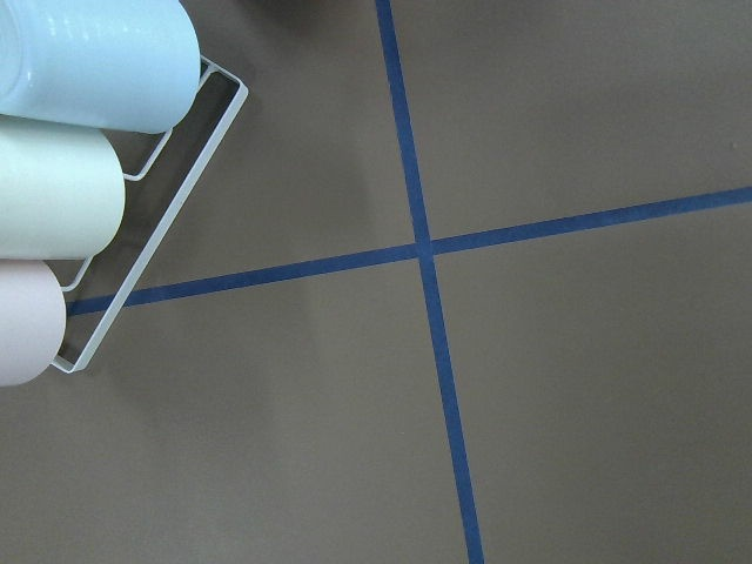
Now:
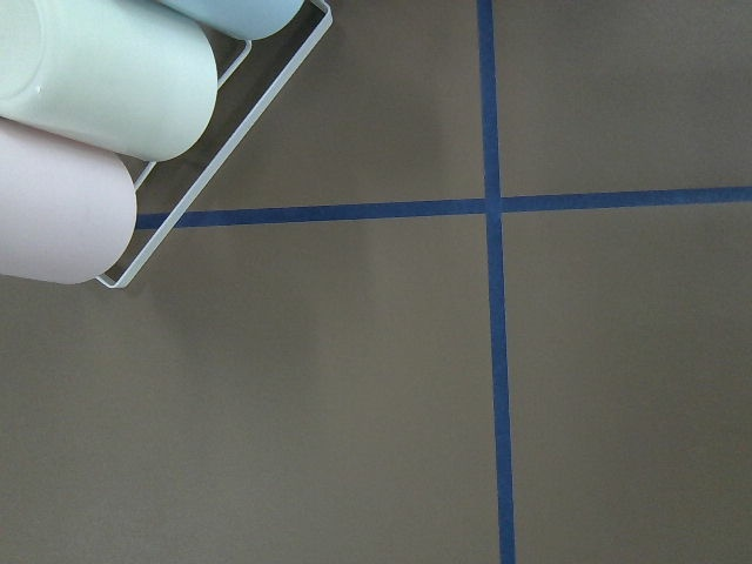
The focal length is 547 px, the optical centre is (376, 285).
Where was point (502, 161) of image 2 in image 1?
[427, 205]
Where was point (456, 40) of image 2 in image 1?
[368, 94]
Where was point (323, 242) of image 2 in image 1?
[265, 304]
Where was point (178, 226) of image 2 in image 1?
[126, 304]
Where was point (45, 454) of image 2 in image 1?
[29, 535]
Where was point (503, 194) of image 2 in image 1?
[432, 237]
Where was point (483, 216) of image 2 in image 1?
[416, 261]
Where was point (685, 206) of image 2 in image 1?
[613, 226]
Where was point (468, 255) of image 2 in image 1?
[405, 300]
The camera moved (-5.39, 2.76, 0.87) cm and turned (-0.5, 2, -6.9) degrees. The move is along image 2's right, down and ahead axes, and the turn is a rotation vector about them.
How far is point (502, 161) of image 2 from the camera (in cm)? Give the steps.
Match in image 1: (427, 205)
Lens distortion: small
With the camera's turn undone = (427, 205) rotated by (0.5, -2, 6.9) degrees = (417, 206)
Shift in x = 417 - 502 = -85 px
Pixels from centre = 417 - 376 = 41 px
Depth = (focal length * move right - pixels from centre * move ahead) / shift = (547 * (-5.39) - 41 * 0.87) / (-85) = (-2948.33 - 35.67) / (-85) = -2984 / (-85) = 35.1 cm
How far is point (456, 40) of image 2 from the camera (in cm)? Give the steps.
Match in image 1: (368, 94)
Lens distortion: small
With the camera's turn undone = (368, 94) rotated by (0.5, -2, 6.9) degrees = (372, 88)
Shift in x = 372 - 456 = -84 px
Pixels from centre = 372 - 376 = -4 px
Depth = (focal length * move right - pixels from centre * move ahead) / shift = (547 * (-5.39) - (-4) * 0.87) / (-84) = (-2948.33 - (-3.48)) / (-84) = -2944.85 / (-84) = 35.1 cm
